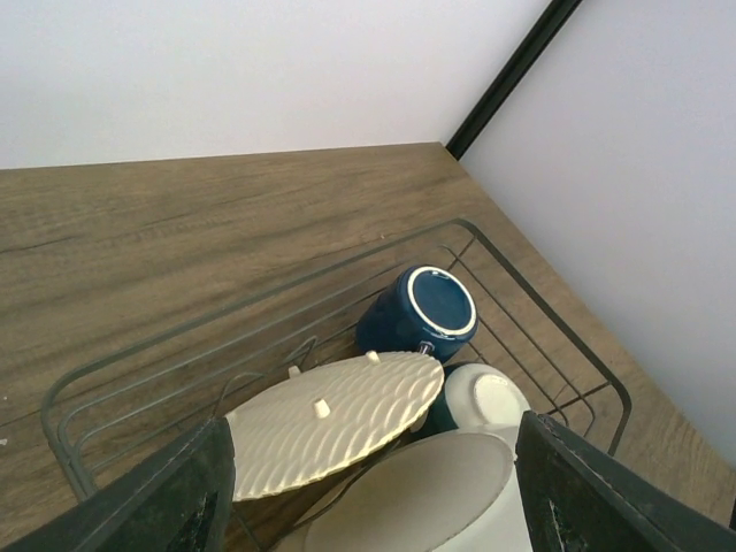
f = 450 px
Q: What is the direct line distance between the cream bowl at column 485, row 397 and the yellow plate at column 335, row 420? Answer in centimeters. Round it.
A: I get 18 cm.
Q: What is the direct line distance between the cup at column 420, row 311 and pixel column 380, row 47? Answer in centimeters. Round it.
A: I get 36 cm.
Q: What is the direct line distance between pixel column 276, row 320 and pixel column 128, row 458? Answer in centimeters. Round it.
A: I get 17 cm.
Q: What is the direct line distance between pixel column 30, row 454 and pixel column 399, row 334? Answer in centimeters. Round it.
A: I get 27 cm.
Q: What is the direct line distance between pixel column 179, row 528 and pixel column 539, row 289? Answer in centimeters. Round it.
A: I get 69 cm.
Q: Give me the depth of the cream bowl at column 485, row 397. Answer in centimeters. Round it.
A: I'd estimate 38 cm.
